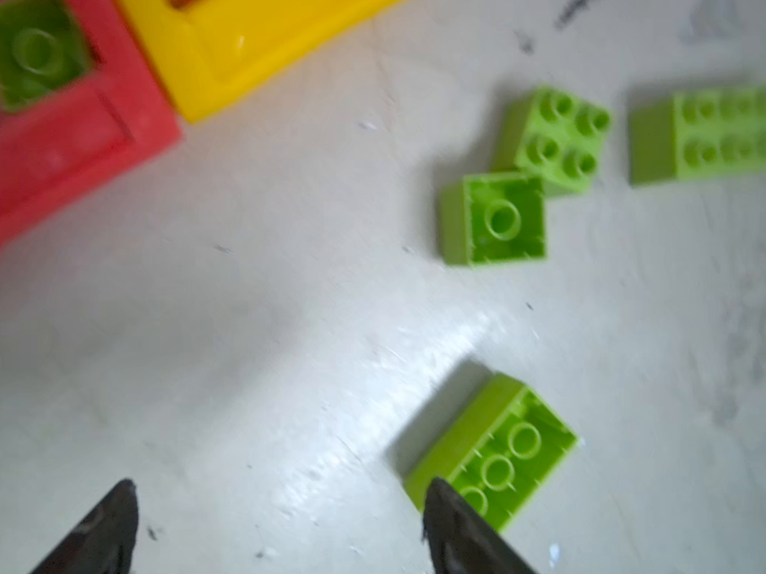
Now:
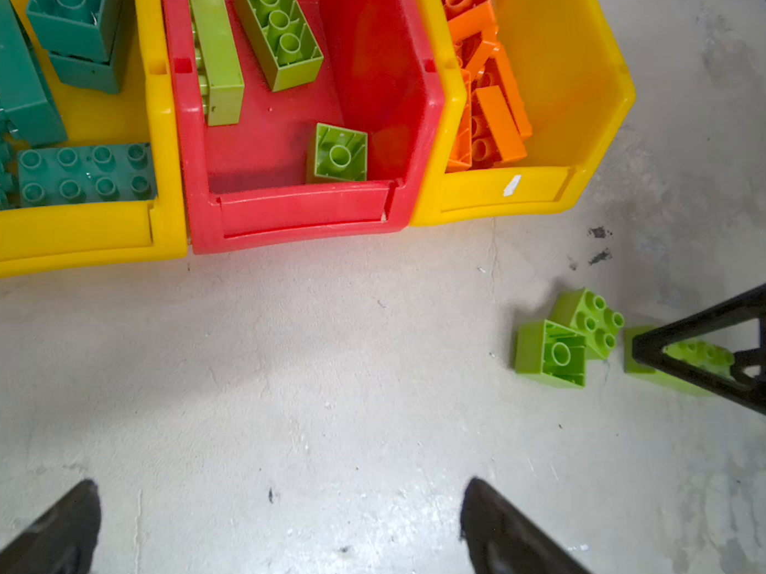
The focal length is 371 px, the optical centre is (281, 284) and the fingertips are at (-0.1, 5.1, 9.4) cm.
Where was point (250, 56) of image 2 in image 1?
out of view
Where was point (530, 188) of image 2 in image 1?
out of view
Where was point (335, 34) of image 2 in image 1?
out of view
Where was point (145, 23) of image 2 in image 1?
out of view
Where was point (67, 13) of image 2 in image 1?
out of view
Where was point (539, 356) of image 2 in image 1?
[464, 237]
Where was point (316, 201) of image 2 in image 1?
out of view
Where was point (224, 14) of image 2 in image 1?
out of view
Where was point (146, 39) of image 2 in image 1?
out of view
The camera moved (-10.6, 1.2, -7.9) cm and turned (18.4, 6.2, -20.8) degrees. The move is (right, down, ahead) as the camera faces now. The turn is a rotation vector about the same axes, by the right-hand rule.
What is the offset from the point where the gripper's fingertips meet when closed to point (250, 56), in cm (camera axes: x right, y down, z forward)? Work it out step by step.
In image 1: out of view, so can't triangulate
Depth ≈ 24.2 cm
Right of the camera ≈ -2.0 cm
Down from the camera ≈ -13.9 cm
Offset = (right, down, depth) - fingertips = (-2.0, -13.9, 24.2) - (-0.1, 5.1, 9.4) = (-1.9, -19.0, 14.8) cm
Between the fingers? no
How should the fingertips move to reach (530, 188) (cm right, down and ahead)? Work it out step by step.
In image 1: out of view, so can't triangulate
Depth ≈ 22.2 cm
Right of the camera ≈ 15.0 cm
Down from the camera ≈ -5.4 cm
Offset = (right, down, depth) - fingertips = (15.0, -5.4, 22.2) - (-0.1, 5.1, 9.4) = (15.1, -10.5, 12.8) cm
Between the fingers? no
